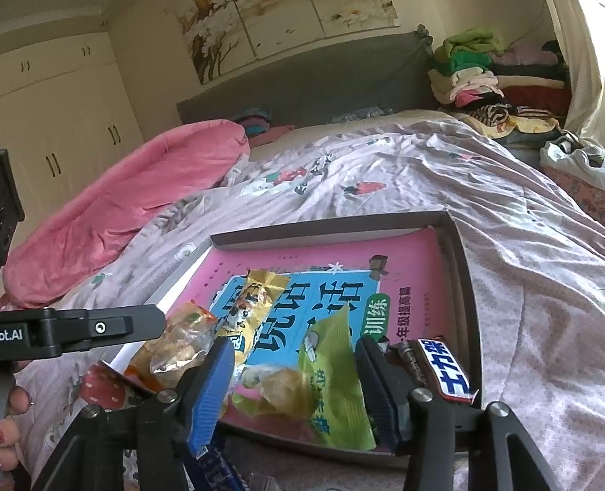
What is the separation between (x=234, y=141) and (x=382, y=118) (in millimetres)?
852

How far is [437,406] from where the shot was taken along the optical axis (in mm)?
63

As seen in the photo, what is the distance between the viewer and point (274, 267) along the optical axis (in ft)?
1.00

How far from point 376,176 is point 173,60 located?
2.68 meters

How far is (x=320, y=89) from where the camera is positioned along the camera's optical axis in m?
1.82

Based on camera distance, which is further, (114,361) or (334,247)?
(334,247)

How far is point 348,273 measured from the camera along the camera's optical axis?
10.03 inches

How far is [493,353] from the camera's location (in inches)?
5.55

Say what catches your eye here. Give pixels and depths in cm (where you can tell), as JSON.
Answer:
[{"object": "green packet", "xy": [331, 387], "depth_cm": 12.3}, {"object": "white plastic bag", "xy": [585, 163]}, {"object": "pink duvet", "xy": [121, 200], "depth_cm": 65.9}]

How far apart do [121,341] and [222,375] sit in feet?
0.20

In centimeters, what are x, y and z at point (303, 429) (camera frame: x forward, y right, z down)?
(12.3, 0.1, 9.8)

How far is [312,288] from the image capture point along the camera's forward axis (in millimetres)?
250

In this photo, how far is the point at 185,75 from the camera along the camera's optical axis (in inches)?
82.40

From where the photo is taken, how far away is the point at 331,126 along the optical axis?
1.55m

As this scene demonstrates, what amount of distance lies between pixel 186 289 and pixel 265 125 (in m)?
1.85

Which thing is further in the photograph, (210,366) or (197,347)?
(197,347)

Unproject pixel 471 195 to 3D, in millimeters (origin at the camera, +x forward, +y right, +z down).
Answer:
(328, 236, -75)

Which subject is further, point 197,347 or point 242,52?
point 242,52
